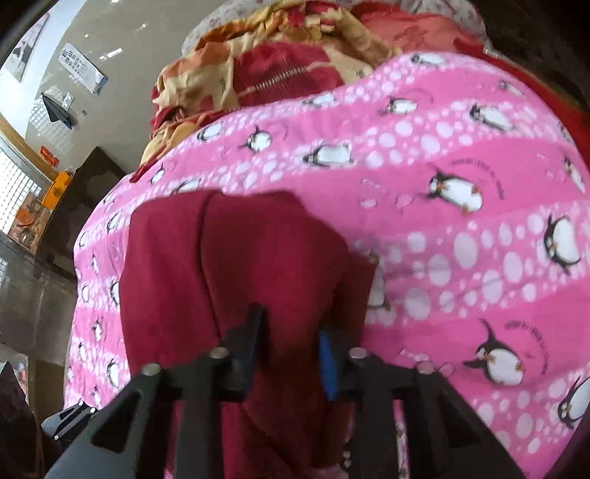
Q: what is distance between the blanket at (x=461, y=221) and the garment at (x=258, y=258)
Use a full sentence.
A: From the blanket at (x=461, y=221) to the garment at (x=258, y=258) it is 139 mm.
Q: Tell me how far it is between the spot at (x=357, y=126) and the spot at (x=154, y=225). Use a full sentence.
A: Between the spot at (x=357, y=126) and the spot at (x=154, y=225), the distance is 224 mm.
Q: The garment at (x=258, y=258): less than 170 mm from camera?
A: yes
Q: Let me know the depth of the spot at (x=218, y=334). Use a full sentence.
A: The range from the camera to the spot at (x=218, y=334) is 120 mm.
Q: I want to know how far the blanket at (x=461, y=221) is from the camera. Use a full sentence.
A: In this image, the depth of the blanket at (x=461, y=221) is roughly 121 mm.
